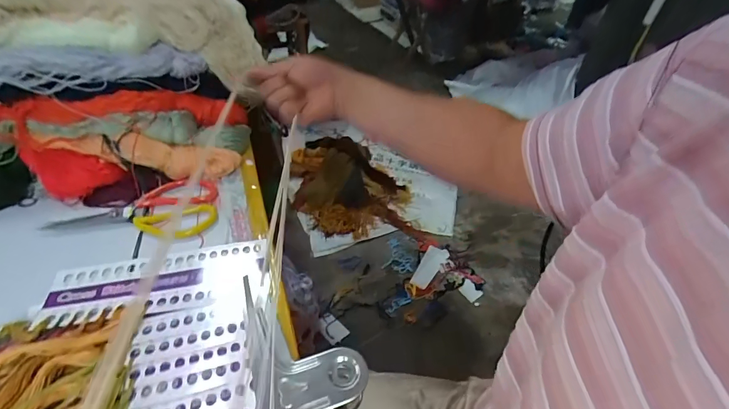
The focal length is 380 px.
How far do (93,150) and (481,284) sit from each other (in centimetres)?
104.5

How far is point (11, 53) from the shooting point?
0.492 metres

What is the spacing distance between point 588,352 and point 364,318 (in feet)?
2.897

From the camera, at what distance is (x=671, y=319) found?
0.190 metres

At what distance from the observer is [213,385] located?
36.4 cm

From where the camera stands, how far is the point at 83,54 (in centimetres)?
53.3

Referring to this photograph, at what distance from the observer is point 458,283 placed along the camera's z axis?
1.175 metres

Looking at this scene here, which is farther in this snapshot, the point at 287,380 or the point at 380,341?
the point at 380,341

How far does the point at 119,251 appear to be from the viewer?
471 millimetres

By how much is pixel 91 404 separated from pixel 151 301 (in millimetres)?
114

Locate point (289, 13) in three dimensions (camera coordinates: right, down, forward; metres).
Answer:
(-0.293, -0.750, 1.472)

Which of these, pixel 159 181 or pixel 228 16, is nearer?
pixel 159 181

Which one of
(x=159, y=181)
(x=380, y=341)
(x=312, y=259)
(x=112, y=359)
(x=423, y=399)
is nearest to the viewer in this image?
(x=112, y=359)

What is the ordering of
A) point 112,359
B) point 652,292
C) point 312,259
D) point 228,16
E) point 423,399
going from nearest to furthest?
point 652,292 → point 112,359 → point 423,399 → point 228,16 → point 312,259

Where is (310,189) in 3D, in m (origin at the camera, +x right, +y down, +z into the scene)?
(-0.208, -0.059, 1.443)

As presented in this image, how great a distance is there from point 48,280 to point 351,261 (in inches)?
33.26

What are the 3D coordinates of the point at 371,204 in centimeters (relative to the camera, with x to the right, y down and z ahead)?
(2.7, -0.1, 138.6)

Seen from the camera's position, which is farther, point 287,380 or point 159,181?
point 159,181

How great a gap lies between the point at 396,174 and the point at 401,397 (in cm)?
107.6

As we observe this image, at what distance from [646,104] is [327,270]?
1029mm

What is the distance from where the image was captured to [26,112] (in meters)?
0.490

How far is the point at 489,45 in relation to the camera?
2.292 meters

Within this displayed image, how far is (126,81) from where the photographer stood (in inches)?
22.16
